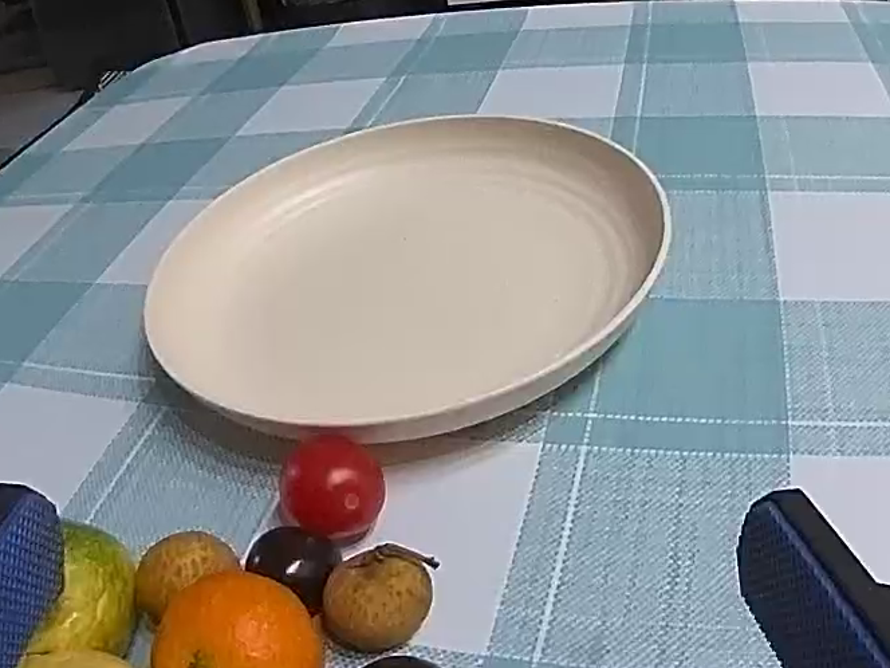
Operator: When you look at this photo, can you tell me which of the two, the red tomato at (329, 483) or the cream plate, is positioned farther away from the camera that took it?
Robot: cream plate
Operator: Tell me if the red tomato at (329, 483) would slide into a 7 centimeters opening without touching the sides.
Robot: yep
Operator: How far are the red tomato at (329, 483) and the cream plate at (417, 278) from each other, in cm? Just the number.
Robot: 12.7
